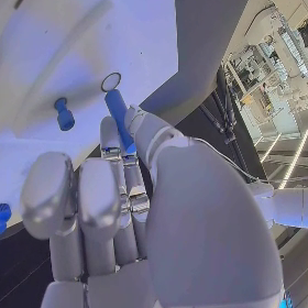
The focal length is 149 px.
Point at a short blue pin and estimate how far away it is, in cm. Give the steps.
Pixel: (64, 114)
Edge pixels: (60, 98), (68, 130)
Size in pixels = sqrt((68 - 60)^2 + (130 - 98)^2) = 33 px
Real size ≈ 2.4 cm
Distance from the camera = focal length * real size / size in pixels = 149 * 2.4 / 33 = 10.8 cm
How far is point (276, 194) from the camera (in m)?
0.364
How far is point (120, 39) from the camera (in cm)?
10.1
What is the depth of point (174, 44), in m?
0.156
